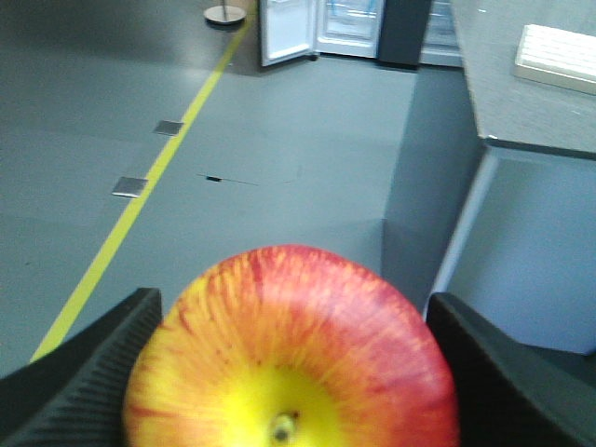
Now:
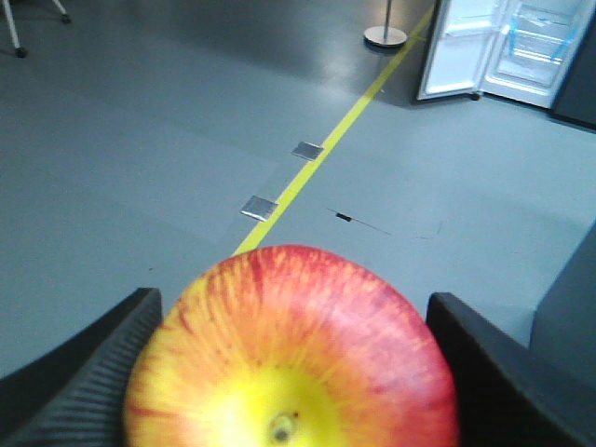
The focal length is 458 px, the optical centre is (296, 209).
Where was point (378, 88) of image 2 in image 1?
[226, 61]
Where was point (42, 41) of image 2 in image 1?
out of view
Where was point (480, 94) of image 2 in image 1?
[317, 54]
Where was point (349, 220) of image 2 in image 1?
[219, 180]
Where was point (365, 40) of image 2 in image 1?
[206, 20]
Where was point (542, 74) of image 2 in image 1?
[363, 28]
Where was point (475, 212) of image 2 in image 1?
[326, 153]
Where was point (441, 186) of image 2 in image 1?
[296, 137]
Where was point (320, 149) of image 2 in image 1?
[181, 124]
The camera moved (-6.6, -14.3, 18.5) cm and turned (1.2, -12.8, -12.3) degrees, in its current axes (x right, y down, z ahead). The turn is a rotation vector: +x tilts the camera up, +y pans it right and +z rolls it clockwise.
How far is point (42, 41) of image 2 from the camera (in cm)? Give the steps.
Same point in image 1: out of view, so can't triangulate
Depth by eye ≈ 279.1 cm
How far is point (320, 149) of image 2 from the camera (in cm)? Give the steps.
Same point in image 1: (181, 124)
Lens distortion: small
Without the rotation = (181, 124) rotated by (-1.2, 12.8, 12.3) degrees = (304, 125)
Parallax in y = 125 - 149 = -24 px
Pixels from centre = 125 - 209 = -84 px
Depth = (focal length · move down - pixels from centre · move ahead) / parallax = (458 · (-14.3) - (-84) · 18.5) / (-24) = (-6549.4 - (-1554)) / (-24) = -4995.4 / (-24) = 208.1 cm
